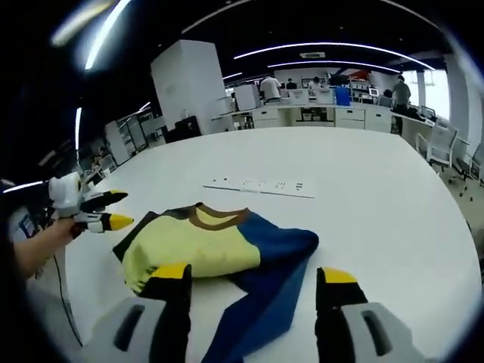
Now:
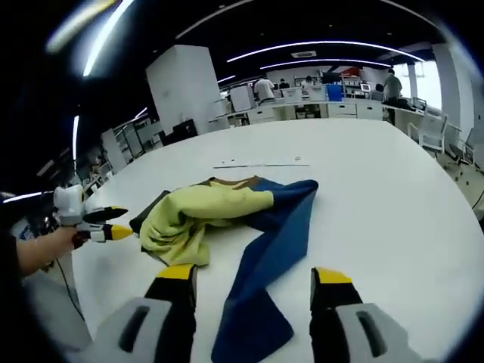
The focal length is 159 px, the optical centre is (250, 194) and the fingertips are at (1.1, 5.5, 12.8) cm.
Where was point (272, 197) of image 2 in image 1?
[259, 257]
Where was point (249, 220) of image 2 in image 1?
[235, 278]
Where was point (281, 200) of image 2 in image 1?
[270, 260]
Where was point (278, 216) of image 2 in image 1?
[271, 279]
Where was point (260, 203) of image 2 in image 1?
[244, 265]
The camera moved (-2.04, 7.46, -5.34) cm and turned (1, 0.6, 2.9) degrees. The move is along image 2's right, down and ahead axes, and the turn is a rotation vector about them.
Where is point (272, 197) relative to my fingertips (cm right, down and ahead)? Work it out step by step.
Match in image 1: (259, 257)
Lens distortion: small
Corrected for the turn = (259, 257) rotated by (-1, -0.6, -2.9) degrees = (261, 260)
Disparity in y = 260 - 197 = 63 px
Pixels from centre = 260 - 194 = 66 px
Depth = (focal length * move down - pixels from centre * move ahead) / disparity = (159 * 7.46 - 66 * (-5.34)) / 63 = (1186.14 - (-352.44)) / 63 = 1538.58 / 63 = 24.4 cm
Right of the camera = (x - centre x) * depth / focal length = (272 - 250) * 24.4 / 159 = 3.4 cm
Down from the camera = (y - centre y) * depth / focal length = (197 - 194) * 24.4 / 159 = 0.5 cm
Offset = (right, down, depth) - fingertips = (3.4, 0.5, 24.4) - (1.1, 5.5, 12.8) = (2.3, -5.0, 11.6) cm
Between the fingers? no
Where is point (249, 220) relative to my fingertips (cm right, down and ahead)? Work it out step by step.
Match in image 1: (235, 278)
Lens distortion: too large to triangulate
Estimated depth: about 24.5 cm
Right of the camera = (x - centre x) * depth / focal length = (249 - 250) * 24.5 / 159 = -0.2 cm
Down from the camera = (y - centre y) * depth / focal length = (220 - 194) * 24.5 / 159 = 4.0 cm
Offset = (right, down, depth) - fingertips = (-0.2, 4.0, 24.5) - (1.1, 5.5, 12.8) = (-1.3, -1.5, 11.7) cm
Between the fingers? no
